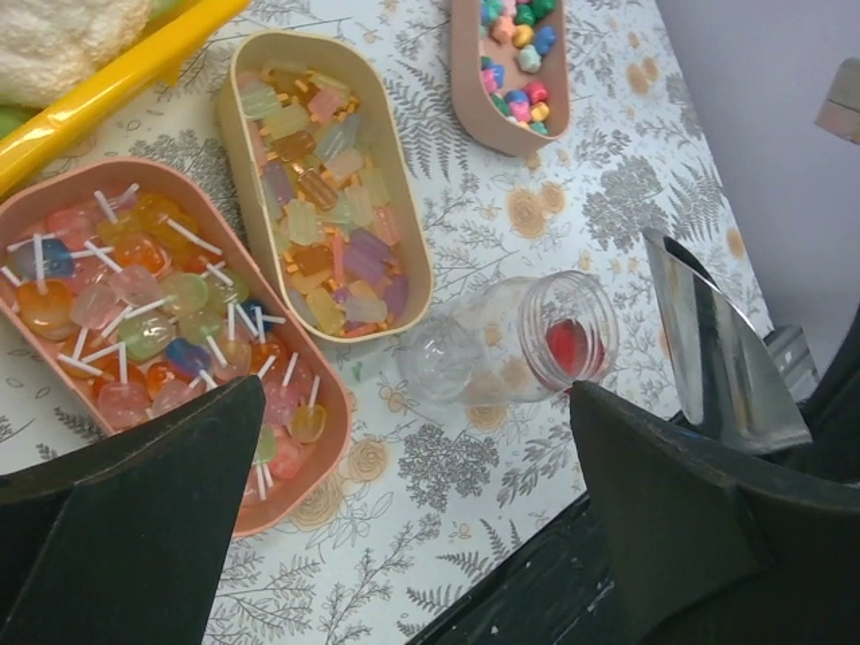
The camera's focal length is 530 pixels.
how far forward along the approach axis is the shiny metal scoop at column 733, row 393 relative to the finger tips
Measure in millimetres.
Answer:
29 mm
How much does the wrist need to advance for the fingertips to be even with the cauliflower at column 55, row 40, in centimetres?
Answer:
15.5 cm
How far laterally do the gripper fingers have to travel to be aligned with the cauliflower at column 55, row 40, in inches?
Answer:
left by 6.1 in
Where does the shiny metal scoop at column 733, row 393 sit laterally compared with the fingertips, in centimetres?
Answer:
right by 12.3 cm
